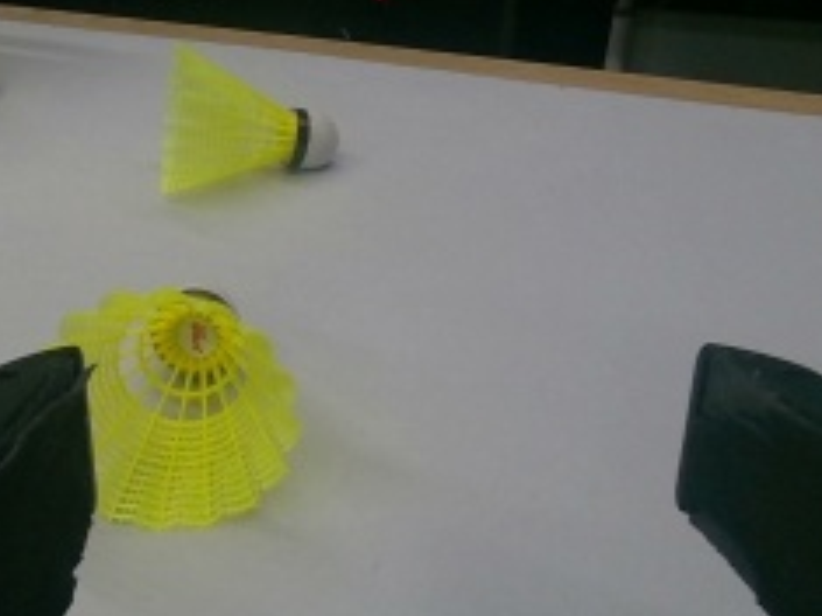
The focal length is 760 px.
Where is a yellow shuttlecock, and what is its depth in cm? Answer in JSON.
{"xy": [194, 428], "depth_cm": 21.5}
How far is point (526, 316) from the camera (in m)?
0.259
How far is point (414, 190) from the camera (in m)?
0.340
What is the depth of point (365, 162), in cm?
36.5
